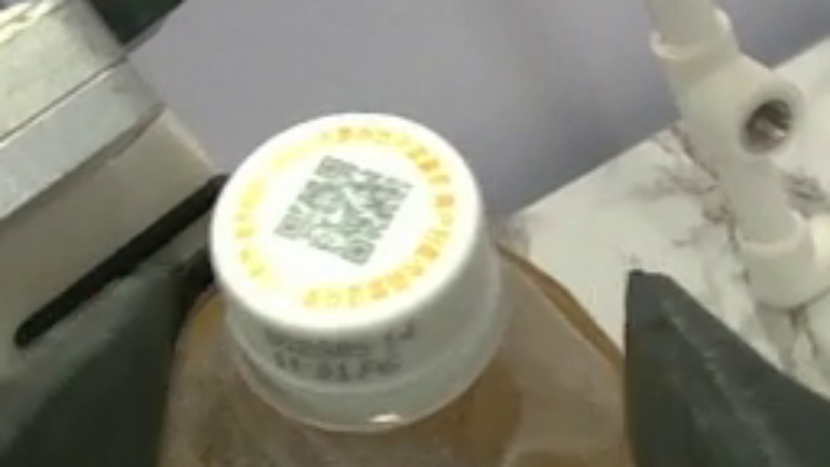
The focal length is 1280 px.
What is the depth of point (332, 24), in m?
0.710
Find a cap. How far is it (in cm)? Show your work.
Location: (358, 264)
Edge pixels: (310, 125), (403, 419)
Apparent span = √((403 - 310)² + (419 - 125)²) = 308 px
Physical span ≈ 3.5 cm
Depth = focal length × physical span / apparent span = 1280 × 3.5 / 308 = 14.5 cm
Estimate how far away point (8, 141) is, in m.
0.183
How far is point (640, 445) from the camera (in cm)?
13.5
